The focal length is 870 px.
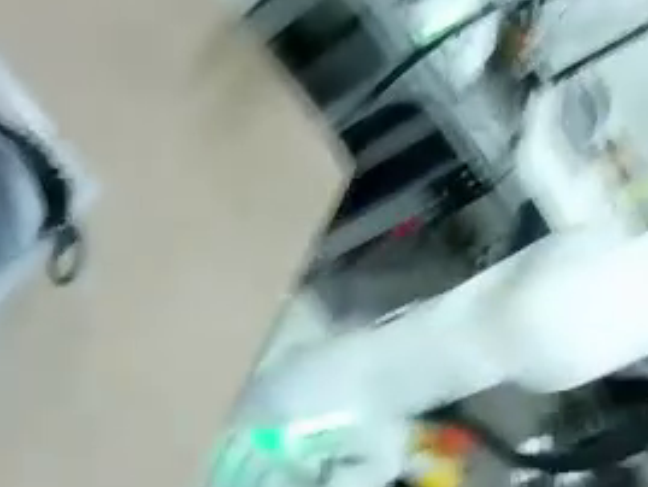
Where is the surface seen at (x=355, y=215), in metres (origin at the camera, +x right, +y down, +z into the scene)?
(0.085, -0.074, 2.320)

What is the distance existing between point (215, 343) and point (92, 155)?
190 millimetres

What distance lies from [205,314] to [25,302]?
0.610 ft

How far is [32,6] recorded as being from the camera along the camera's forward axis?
2.359 feet

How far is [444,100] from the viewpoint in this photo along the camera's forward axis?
1.858m

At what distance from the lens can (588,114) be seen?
9.009ft

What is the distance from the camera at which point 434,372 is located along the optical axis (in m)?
0.906

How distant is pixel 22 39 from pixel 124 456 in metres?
0.355

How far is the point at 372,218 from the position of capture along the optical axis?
7.526 ft

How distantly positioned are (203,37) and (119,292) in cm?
35.9

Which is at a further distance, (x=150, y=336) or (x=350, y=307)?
(x=350, y=307)

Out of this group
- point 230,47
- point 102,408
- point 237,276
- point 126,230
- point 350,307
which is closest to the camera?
point 102,408

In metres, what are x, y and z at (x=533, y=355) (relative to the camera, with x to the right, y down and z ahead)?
(0.197, 0.100, 0.795)

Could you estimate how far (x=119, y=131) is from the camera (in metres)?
0.741

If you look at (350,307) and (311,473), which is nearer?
(311,473)

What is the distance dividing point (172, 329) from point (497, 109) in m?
1.540

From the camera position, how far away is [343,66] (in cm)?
228.6

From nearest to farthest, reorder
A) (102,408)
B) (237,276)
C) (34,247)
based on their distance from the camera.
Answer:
(34,247), (102,408), (237,276)

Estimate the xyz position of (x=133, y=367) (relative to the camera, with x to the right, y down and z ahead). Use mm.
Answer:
(-145, 94, 651)

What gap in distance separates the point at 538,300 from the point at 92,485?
1.415 feet

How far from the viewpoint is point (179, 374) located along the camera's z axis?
2.259ft

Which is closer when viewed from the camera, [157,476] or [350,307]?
[157,476]

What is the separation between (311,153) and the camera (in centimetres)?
99.6
